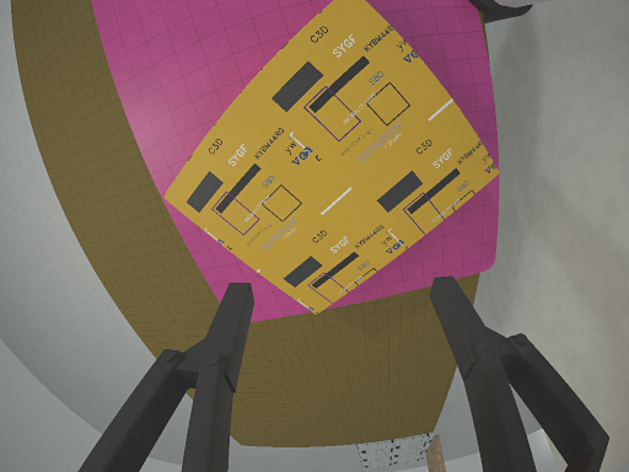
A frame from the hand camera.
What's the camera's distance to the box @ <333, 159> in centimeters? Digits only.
21.2

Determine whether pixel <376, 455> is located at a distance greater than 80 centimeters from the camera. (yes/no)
yes

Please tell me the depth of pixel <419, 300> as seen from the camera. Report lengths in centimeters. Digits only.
36.9

